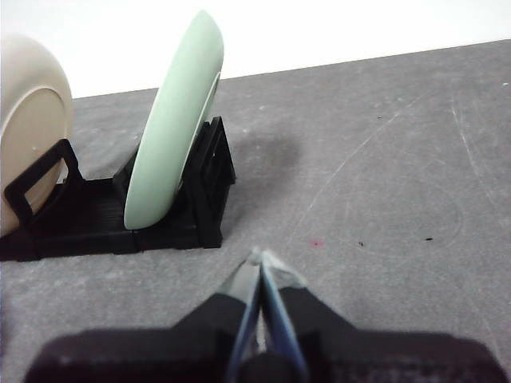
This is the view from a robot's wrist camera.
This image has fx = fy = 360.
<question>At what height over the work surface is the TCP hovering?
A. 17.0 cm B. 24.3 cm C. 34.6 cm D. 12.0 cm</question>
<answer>D</answer>
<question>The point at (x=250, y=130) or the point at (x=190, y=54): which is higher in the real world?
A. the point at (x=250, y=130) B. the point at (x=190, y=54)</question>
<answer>B</answer>
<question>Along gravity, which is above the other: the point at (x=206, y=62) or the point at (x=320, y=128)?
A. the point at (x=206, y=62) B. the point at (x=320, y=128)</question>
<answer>A</answer>
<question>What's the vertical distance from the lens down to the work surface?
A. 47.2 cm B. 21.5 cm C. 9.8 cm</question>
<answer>B</answer>
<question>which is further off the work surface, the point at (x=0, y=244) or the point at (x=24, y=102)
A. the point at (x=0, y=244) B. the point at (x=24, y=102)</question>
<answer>B</answer>
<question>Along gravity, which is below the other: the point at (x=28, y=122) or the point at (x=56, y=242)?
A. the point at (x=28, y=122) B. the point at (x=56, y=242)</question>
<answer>B</answer>
